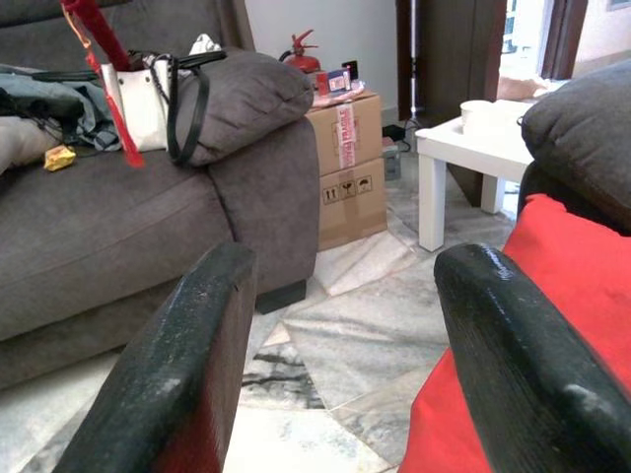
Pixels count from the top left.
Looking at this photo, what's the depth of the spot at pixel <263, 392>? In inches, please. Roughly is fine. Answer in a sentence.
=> Relative to the camera, the spot at pixel <263, 392> sits at a depth of 32 in.
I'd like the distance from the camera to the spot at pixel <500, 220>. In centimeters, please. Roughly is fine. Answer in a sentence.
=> Measured from the camera, the spot at pixel <500, 220> is 122 cm away.
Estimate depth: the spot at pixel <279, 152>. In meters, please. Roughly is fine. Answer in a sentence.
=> The z-distance from the camera to the spot at pixel <279, 152> is 0.81 m.
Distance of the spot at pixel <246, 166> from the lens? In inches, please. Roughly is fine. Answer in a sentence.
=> The estimated depth of the spot at pixel <246, 166> from the camera is 31 in.
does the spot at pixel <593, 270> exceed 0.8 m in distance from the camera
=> No
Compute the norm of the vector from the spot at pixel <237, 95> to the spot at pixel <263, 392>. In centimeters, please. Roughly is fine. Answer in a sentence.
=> Taking depth into account, the spot at pixel <237, 95> and the spot at pixel <263, 392> are 58 cm apart.
